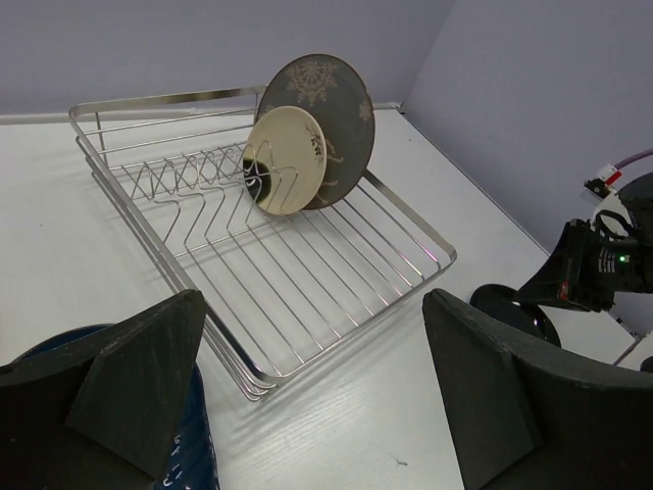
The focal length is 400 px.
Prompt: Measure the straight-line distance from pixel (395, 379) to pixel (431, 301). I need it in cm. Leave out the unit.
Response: 36.9

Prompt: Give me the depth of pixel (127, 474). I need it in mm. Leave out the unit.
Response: 93

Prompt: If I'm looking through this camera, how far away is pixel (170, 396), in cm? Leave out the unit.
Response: 11.8

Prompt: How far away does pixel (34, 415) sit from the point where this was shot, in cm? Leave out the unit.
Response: 6.4

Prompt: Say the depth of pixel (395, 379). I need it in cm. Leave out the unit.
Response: 48.2

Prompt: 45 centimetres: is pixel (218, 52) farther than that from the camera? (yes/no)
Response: yes

